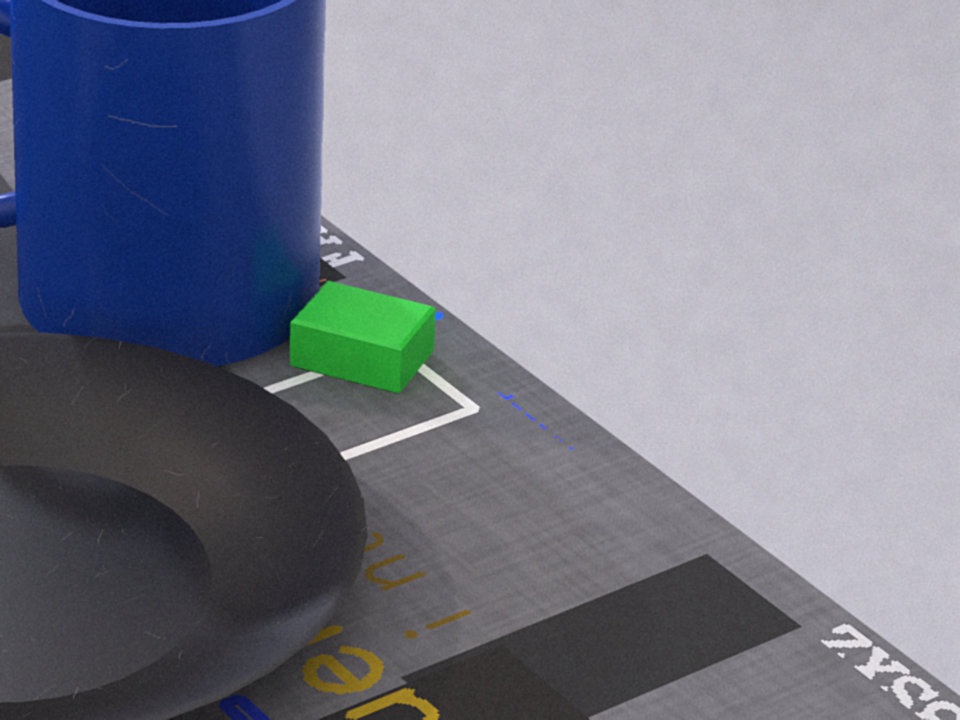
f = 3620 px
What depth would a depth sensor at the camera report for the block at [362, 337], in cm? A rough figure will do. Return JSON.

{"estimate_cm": 104}

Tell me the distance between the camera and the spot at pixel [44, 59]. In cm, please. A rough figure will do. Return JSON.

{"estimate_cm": 101}

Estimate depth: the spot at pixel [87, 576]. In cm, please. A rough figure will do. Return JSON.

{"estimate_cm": 95}

